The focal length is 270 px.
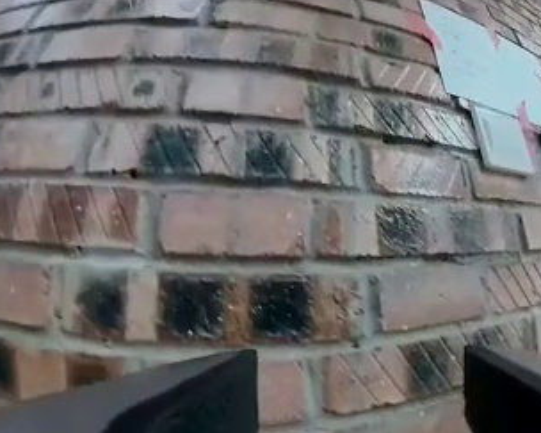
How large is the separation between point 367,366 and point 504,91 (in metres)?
0.42

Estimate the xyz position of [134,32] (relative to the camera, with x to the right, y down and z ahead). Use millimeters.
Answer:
(-158, -191, 263)

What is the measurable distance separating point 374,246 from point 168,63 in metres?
0.26

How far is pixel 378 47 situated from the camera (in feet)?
0.90

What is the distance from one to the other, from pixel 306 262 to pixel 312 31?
25.9cm

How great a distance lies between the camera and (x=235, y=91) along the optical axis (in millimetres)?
246

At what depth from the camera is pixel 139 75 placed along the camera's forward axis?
247 mm

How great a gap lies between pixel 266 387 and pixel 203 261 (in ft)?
0.33

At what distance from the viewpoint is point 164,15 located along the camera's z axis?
0.27 meters

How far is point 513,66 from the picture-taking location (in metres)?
0.30

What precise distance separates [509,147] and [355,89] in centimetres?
21.0

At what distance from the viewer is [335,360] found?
0.610 ft

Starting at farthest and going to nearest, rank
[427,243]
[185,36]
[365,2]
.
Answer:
[365,2], [185,36], [427,243]

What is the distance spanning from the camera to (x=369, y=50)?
0.27m

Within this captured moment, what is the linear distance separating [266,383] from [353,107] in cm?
25.4

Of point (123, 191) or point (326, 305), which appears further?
point (123, 191)

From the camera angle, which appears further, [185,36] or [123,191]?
[185,36]

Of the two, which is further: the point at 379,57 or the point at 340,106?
the point at 379,57

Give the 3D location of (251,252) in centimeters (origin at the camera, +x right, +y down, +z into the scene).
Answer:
(-1.4, 2.7, 20.7)

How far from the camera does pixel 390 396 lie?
17.7 cm

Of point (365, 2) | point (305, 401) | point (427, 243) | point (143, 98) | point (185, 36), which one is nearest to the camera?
point (305, 401)

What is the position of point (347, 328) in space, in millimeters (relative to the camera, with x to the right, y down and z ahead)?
(56, 87, 192)

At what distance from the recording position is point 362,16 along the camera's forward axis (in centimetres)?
29.0
